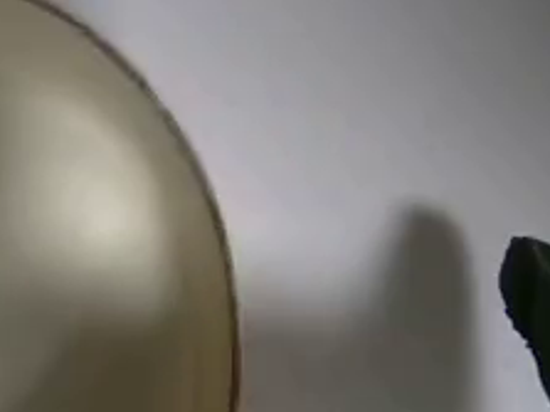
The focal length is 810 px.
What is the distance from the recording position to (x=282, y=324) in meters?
0.147

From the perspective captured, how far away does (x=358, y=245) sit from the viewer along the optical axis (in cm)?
15.0

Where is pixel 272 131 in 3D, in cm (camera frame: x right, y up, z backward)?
(-0.1, 1.4, -15.8)

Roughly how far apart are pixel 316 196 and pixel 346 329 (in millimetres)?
25

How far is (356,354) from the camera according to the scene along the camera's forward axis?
5.70 inches

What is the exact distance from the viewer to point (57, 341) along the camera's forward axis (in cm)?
15.0

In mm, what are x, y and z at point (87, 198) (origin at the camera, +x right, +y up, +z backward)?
(-37, 1, -157)

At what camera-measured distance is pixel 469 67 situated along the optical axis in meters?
0.158

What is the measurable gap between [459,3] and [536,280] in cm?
6.3

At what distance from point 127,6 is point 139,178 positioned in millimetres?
38

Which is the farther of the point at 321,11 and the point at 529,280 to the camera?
the point at 321,11

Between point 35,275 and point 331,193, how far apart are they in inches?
2.32

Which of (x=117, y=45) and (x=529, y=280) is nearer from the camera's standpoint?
(x=529, y=280)

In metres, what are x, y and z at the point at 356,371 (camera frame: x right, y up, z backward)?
(0.014, -0.029, -0.144)

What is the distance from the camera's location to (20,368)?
0.149 m

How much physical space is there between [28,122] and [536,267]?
0.327 feet

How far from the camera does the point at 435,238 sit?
0.490 ft

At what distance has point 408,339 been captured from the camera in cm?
14.5

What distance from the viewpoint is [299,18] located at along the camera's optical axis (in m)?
0.164

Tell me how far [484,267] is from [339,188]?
2.9 centimetres
